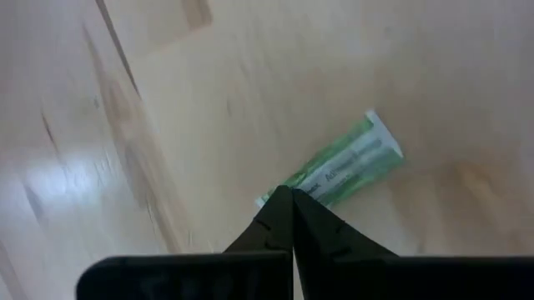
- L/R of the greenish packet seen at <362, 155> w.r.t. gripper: Right.
